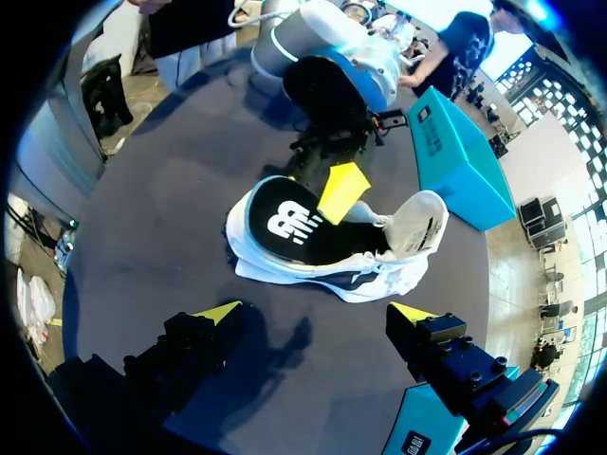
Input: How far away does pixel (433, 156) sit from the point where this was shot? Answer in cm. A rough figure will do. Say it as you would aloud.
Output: Thirty-eight centimetres
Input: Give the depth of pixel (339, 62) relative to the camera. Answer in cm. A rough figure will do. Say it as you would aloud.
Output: Thirteen centimetres
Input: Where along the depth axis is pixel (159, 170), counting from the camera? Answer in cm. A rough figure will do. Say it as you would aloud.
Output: Twenty-four centimetres
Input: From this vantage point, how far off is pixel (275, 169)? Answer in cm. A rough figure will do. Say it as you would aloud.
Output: Thirty-one centimetres
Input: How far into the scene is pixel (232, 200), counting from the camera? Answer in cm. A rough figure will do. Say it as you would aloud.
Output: Twenty-seven centimetres
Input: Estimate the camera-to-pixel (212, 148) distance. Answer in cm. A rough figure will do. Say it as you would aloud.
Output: Twenty-eight centimetres
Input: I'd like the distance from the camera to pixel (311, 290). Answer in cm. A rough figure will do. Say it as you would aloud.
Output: Twenty-six centimetres
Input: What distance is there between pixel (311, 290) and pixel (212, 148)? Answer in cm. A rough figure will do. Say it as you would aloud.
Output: Twenty-eight centimetres
